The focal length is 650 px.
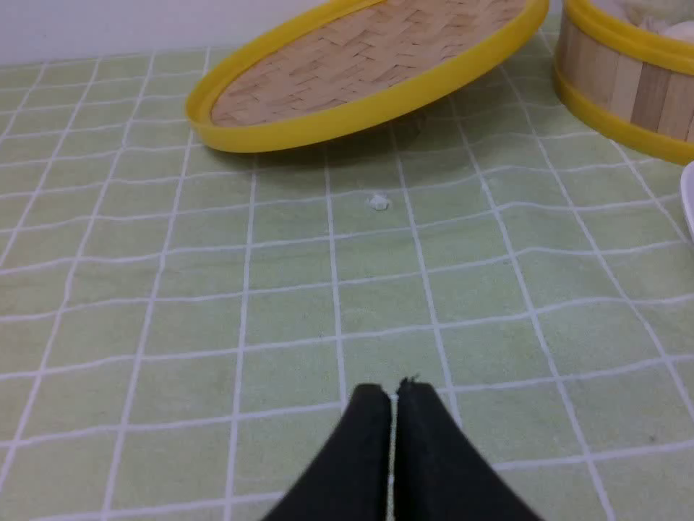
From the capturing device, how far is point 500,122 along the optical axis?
44.9 centimetres

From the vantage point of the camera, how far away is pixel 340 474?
0.272 feet

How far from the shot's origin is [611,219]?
361 millimetres

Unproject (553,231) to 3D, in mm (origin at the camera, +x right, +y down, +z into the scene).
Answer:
(114, -16, 357)

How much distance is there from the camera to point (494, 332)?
0.306m

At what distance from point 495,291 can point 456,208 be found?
72mm

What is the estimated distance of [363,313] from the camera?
1.064 ft

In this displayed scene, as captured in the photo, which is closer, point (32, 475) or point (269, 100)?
point (32, 475)

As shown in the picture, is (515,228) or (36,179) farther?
(36,179)

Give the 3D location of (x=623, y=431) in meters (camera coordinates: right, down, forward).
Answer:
(0.112, 0.070, 0.260)

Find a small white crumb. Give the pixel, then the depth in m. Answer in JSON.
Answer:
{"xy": [379, 202], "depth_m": 0.393}

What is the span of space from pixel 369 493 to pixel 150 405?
0.237 metres

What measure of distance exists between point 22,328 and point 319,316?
150mm

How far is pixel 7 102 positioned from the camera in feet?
1.764

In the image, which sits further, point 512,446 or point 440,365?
point 440,365

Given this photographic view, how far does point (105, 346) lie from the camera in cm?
32.5

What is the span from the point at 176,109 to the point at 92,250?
0.164m

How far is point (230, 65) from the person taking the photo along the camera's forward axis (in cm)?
52.5
